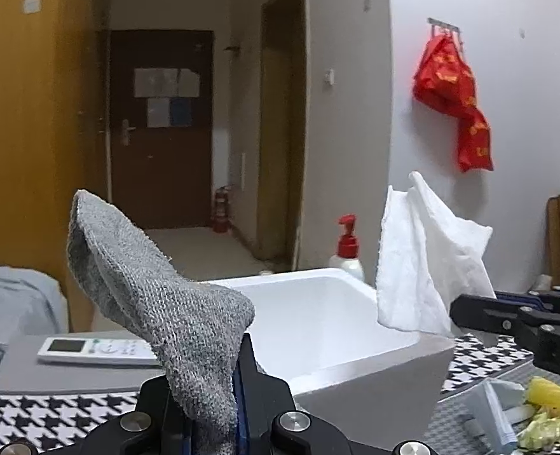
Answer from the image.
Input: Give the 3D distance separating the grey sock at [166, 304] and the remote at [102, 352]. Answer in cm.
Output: 46.4 cm.
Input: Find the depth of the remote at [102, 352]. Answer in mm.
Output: 461 mm.
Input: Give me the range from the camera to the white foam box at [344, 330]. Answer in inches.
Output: 14.7 in.
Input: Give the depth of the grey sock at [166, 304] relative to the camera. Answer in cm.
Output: 7.6 cm.
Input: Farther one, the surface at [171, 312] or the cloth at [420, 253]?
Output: The cloth at [420, 253].
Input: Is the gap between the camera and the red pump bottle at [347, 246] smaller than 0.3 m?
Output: No.
